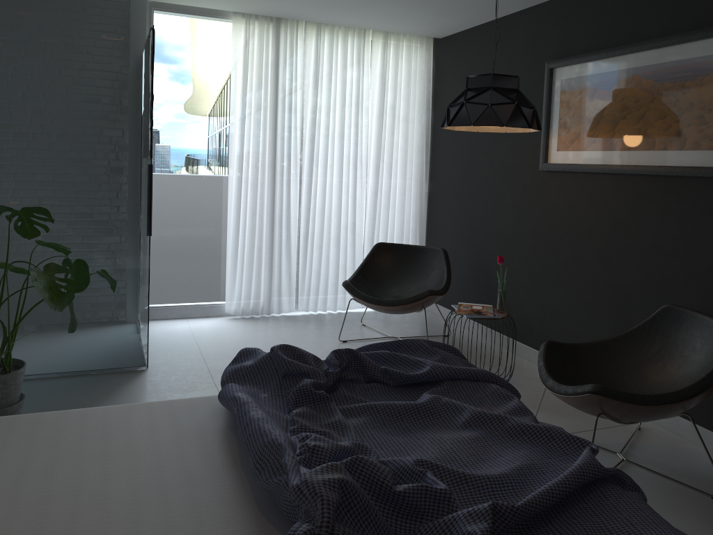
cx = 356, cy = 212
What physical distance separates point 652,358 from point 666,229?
69cm

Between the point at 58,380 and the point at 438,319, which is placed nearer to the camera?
the point at 58,380

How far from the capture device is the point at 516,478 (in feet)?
5.25

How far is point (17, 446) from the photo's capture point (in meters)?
1.85

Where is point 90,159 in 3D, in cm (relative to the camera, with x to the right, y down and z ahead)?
(-156, -31, 360)

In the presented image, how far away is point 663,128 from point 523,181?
122 cm

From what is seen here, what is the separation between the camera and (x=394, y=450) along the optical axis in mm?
1775

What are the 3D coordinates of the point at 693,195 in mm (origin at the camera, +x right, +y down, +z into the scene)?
(1701, -87, 3107)

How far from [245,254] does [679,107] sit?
11.1ft

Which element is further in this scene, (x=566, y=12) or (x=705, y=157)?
(x=566, y=12)

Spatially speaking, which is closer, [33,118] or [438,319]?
[33,118]

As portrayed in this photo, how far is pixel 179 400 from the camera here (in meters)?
2.25

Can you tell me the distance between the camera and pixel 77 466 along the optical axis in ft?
5.73

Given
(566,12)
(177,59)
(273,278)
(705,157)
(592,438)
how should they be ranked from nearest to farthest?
(592,438), (705,157), (566,12), (177,59), (273,278)

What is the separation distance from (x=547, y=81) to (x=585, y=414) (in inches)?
82.7

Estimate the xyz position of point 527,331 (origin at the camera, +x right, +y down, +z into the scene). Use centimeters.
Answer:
(120, 84, 433)

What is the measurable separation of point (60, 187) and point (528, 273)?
121 inches

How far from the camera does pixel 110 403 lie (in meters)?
3.27

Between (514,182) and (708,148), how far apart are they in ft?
5.20

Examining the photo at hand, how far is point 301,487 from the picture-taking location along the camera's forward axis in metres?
1.24

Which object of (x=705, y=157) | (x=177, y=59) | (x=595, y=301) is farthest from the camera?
(x=177, y=59)

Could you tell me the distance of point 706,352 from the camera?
2804 millimetres

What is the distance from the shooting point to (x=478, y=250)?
492 centimetres
